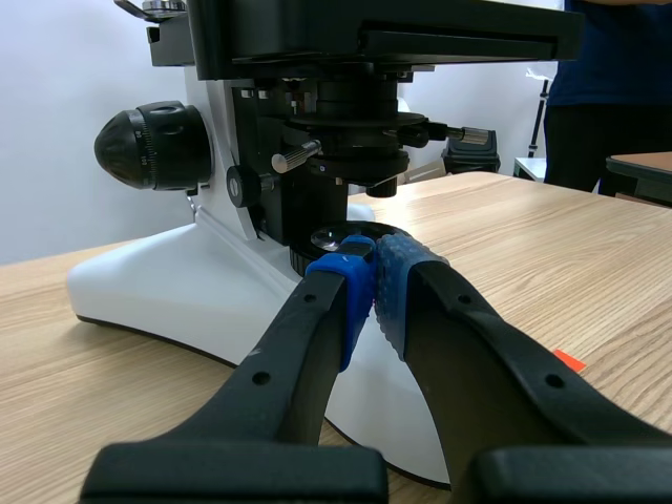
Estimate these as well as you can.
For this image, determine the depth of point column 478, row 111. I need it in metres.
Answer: 1.890 m
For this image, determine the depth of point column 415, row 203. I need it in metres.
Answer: 0.561 m
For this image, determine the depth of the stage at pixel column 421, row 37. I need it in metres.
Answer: 0.120 m
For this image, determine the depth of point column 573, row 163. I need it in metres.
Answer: 0.965 m
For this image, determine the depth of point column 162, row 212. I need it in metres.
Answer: 1.233 m
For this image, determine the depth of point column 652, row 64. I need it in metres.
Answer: 0.833 m
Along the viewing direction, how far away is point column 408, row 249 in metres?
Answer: 0.118 m
